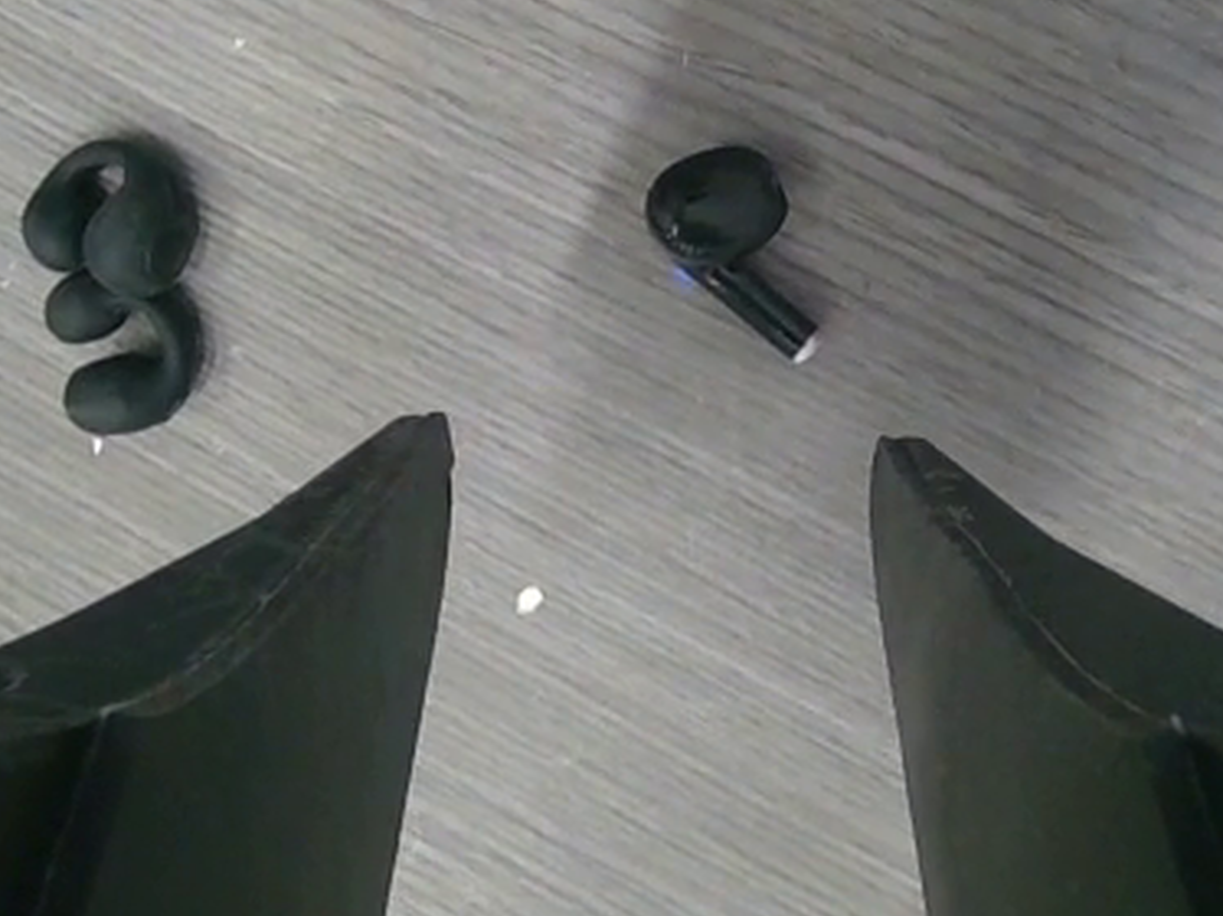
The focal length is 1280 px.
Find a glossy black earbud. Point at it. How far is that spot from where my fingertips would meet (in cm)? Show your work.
Where the fingertips would meet: pixel (654, 460), depth ~ 14.9 cm
Glossy black earbud: pixel (119, 217), depth ~ 18.6 cm
Forward = object depth - fingertip depth = 18.6 - 14.9 = 3.7 cm
Right of the fingertips ~ -7.9 cm
Down from the fingertips ~ -3.1 cm
Straight-line distance = sqrt(forward**2 + right**2 + down**2) = sqrt(3.7**2 + (-7.9)**2 + (-3.1)**2) = 9.3 cm
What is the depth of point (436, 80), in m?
0.180
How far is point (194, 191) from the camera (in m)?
0.197
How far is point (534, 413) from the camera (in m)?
0.194
